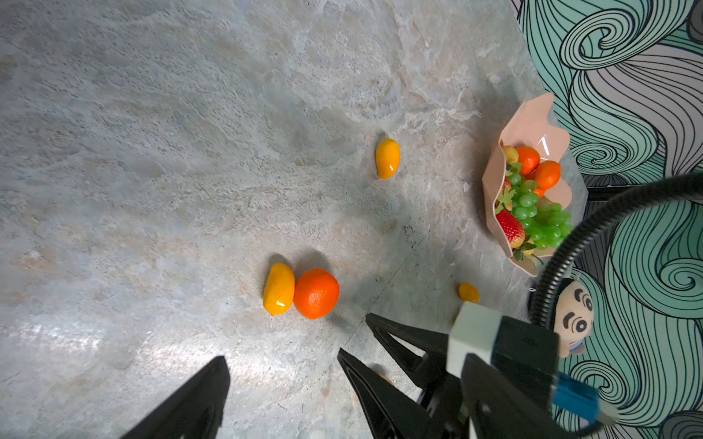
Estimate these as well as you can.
Give the two-axis move, ignoring depth, that centers the gripper on the small yellow-orange oval fruit @ <389, 150>. Shift 0.045m right and 0.036m up.
If the hand keeps moving straight where it points, how far until the fingertips are level with the small yellow-orange oval fruit @ <389, 150>? 0.202m or so.
Give the distance from the end effector fingertips to the tangerine @ <316, 297>. Something like 0.119m.
